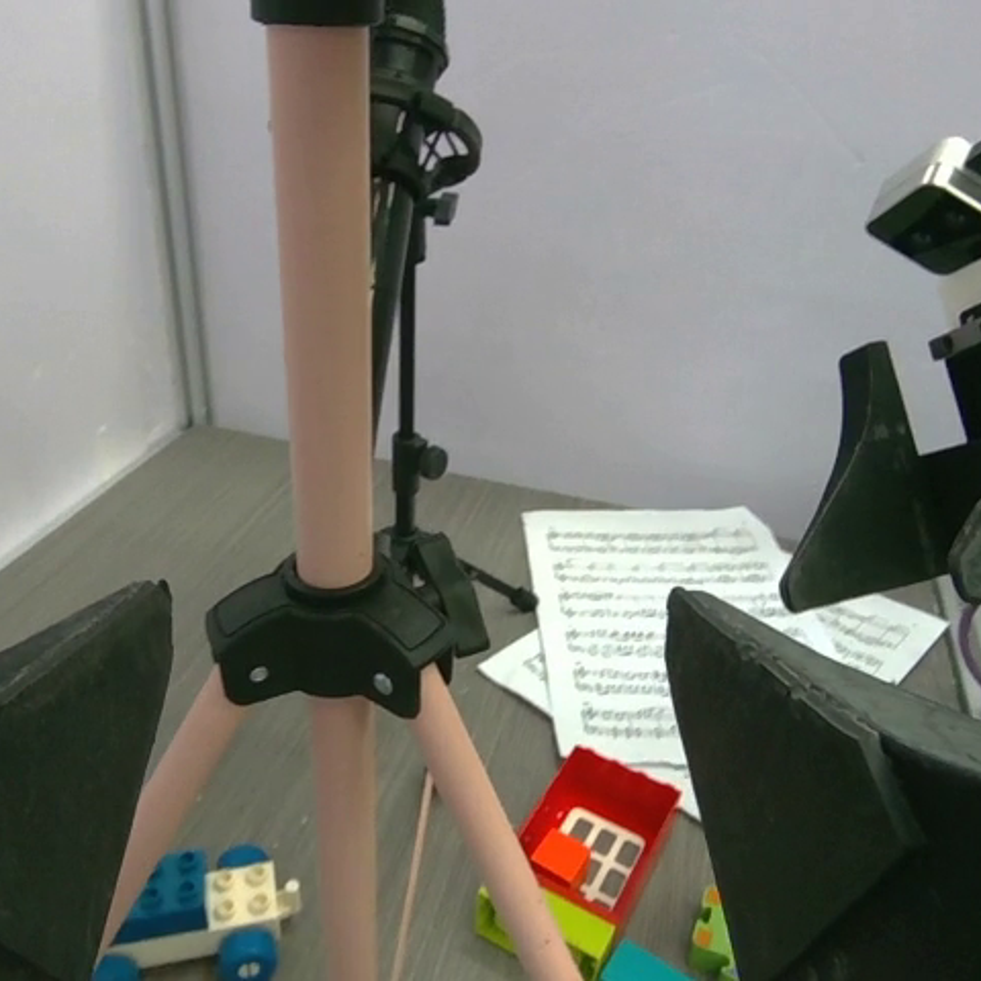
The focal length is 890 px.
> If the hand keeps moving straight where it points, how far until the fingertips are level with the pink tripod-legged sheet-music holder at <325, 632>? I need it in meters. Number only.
0.032
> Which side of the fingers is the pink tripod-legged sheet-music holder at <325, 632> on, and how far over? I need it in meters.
0.024 left
